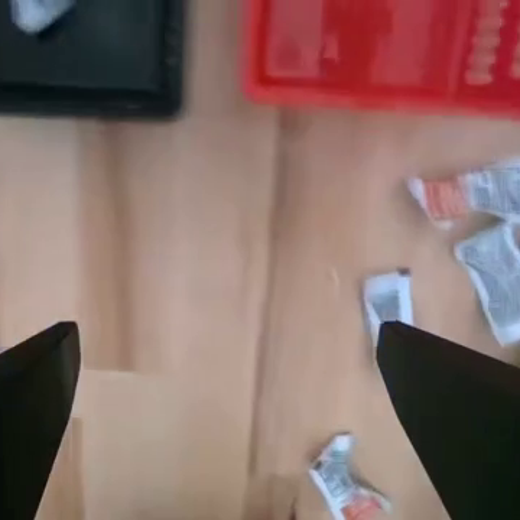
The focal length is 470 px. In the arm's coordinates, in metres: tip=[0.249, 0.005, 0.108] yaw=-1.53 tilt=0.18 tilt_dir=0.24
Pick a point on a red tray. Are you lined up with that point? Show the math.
Red tray: at (484, 57)
Spot straight below the gripper: (222, 259)
Gap right in the image ≈ 0.108 m
Gap up in the image ≈ 0.089 m
Image right, in the arm's axes = (cos(yaw), sin(yaw)) = (cos(-1.53), sin(-1.53)) = (0.041, -0.999)
Image up, in the arm's axes = (-sin(yaw), cos(yaw)) = (0.999, 0.041)
Move = gap right × image right + gap up × image up = 0.108 × (0.041, -0.999) + 0.089 × (0.999, 0.041) = (0.093, -0.104) m
Target = tip + move = (0.249, 0.005) + (0.093, -0.104) = (0.342, -0.099) m
Length of the move = √(0.093² + (-0.104)²) = 0.140 m
Lined up (within 0.02 m)? 0.140 ≥ 0.02, so no
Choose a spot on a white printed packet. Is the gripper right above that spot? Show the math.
White printed packet: at (494, 189)
Spot straight below the gripper: (222, 259)
Gap right in the image ≈ 0.126 m
Gap up in the image ≈ 0.034 m
Image right, in the arm's axes = (cos(yaw), sin(yaw)) = (cos(-1.53), sin(-1.53)) = (0.041, -0.999)
Image up, in the arm's axes = (-sin(yaw), cos(yaw)) = (0.999, 0.041)
Move = gap right × image right + gap up × image up = 0.126 × (0.041, -0.999) + 0.034 × (0.999, 0.041) = (0.039, -0.124) m
Target = tip + move = (0.249, 0.005) + (0.039, -0.124) = (0.288, -0.119) m
Length of the move = √(0.039² + (-0.124)²) = 0.130 m
Lined up (within 0.02 m)? 0.130 ≥ 0.02, so no
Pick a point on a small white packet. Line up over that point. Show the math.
Small white packet: at (487, 254)
Spot straight below the gripper: (222, 259)
Gap right in the image ≈ 0.131 m
Gap up in the image ≈ 0.002 m
Image right, in the arm's axes = (cos(yaw), sin(yaw)) = (cos(-1.53), sin(-1.53)) = (0.041, -0.999)
Image up, in the arm's axes = (-sin(yaw), cos(yaw)) = (0.999, 0.041)
Move = gap right × image right + gap up × image up = 0.131 × (0.041, -0.999) + 0.002 × (0.999, 0.041) = (0.007, -0.131) m
Target = tip + move = (0.249, 0.005) + (0.007, -0.131) = (0.256, -0.126) m
Length of the move = √(0.007² + (-0.131)²) = 0.131 m
Lined up before moving (within 0.02 m)? 0.131 ≥ 0.02, so no
